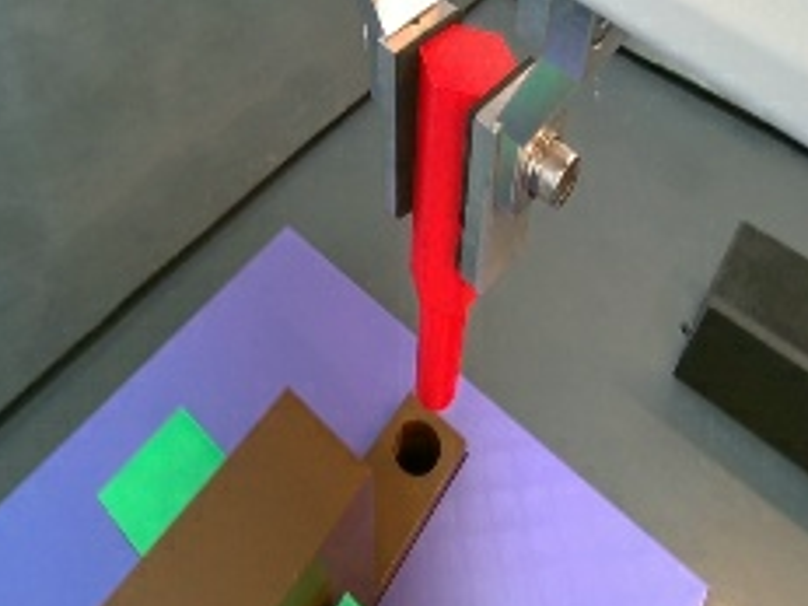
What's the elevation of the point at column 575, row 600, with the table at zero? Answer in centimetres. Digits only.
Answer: 5.4
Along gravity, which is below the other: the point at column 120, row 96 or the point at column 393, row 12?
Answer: point at column 120, row 96
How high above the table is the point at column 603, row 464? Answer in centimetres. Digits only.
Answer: 0.0
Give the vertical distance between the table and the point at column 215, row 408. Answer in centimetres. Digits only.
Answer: 5.4
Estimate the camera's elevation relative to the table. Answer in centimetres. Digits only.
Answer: 25.6
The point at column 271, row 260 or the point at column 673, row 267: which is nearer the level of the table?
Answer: point at column 673, row 267
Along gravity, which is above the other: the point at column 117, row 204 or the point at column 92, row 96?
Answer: point at column 92, row 96
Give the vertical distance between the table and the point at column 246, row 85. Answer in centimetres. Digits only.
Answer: 4.1
